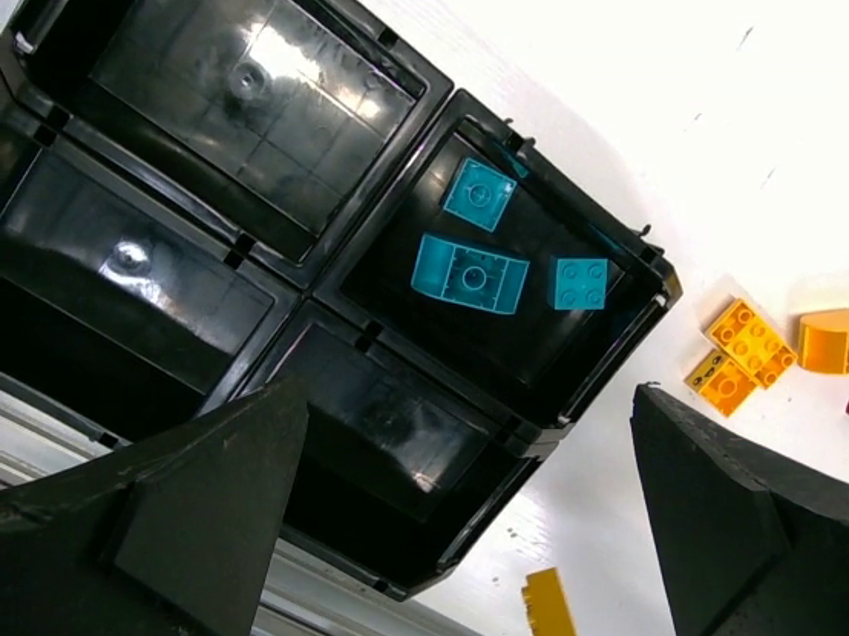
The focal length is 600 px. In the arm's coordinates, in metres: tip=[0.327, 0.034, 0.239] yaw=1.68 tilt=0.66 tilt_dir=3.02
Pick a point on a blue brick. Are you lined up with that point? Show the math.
Blue brick: pixel (576, 279)
Where the gripper would land if lowered straight down: (419, 272)
Gap right in the picture ~ 0.095 m
Gap up in the picture ~ -0.006 m
Picture right, in the arm's axes = (cos(yaw), sin(yaw)) = (cos(1.68), sin(1.68)) = (-0.109, 0.994)
Picture up, in the arm's axes = (-sin(yaw), cos(yaw)) = (-0.994, -0.109)
Move = gap right * picture right + gap up * picture up = 0.095 * (-0.109, 0.994) + (-0.006) * (-0.994, -0.109) = (-0.004, 0.095) m
Goal = tip + move = (0.327, 0.034) + (-0.004, 0.095) = (0.323, 0.129) m
Distance to move = sqrt((-0.004)**2 + 0.095**2) = 0.095 m
Lined up (within 0.02 m)? 0.095 >= 0.02, so no
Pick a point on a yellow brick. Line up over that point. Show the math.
Yellow brick: pixel (744, 336)
Where the gripper would land if lowered straight down: (419, 272)
Gap right in the picture ~ 0.213 m
Gap up in the picture ~ -0.048 m
Picture right, in the arm's axes = (cos(yaw), sin(yaw)) = (cos(1.68), sin(1.68)) = (-0.109, 0.994)
Picture up, in the arm's axes = (-sin(yaw), cos(yaw)) = (-0.994, -0.109)
Move = gap right * picture right + gap up * picture up = 0.213 * (-0.109, 0.994) + (-0.048) * (-0.994, -0.109) = (0.024, 0.217) m
Goal = tip + move = (0.327, 0.034) + (0.024, 0.217) = (0.351, 0.251) m
Distance to move = sqrt(0.024**2 + 0.217**2) = 0.218 m
Lined up before moving (within 0.02 m)? 0.218 >= 0.02, so no
